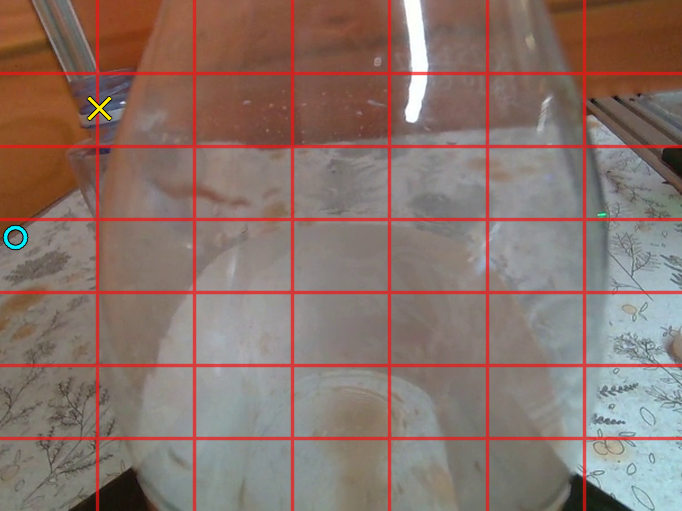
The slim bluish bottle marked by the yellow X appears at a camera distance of 0.186 m.
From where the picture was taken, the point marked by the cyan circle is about 0.515 m away.
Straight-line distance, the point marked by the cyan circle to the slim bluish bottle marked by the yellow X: 0.435 m.
